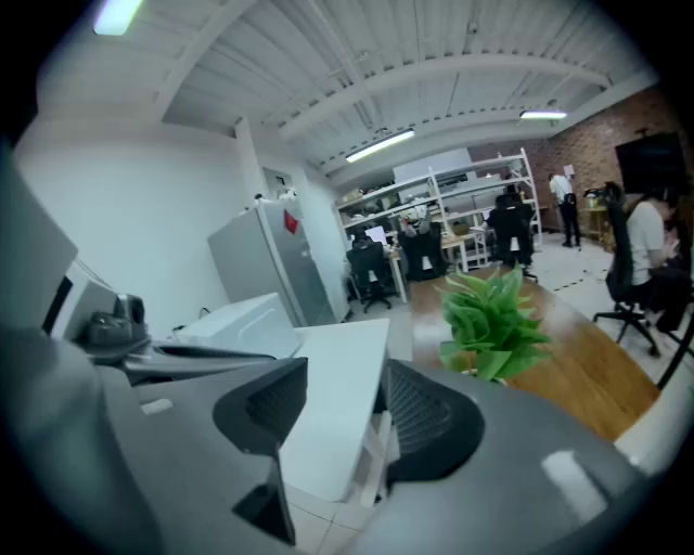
**Figure out the depth difference between the spot at column 241, row 234 and the closer spot at column 287, row 420**
76.3 cm

**I'd like the distance from the camera to the spot at column 280, row 402.**
7.8 cm

**The spot at column 280, row 402 to the spot at column 241, row 234, how far?**
102.4 cm

**Not the pixel distance, the real one: how far is the spot at column 269, row 243 from the spot at column 285, row 395?**
90.4 cm

**Tell me if the spot at column 262, row 222 is farther away than the spot at column 285, row 395. Yes or no?**
yes

**Does the spot at column 269, row 243 sit beyond the 120 cm mark from the camera? Yes or no?**
no

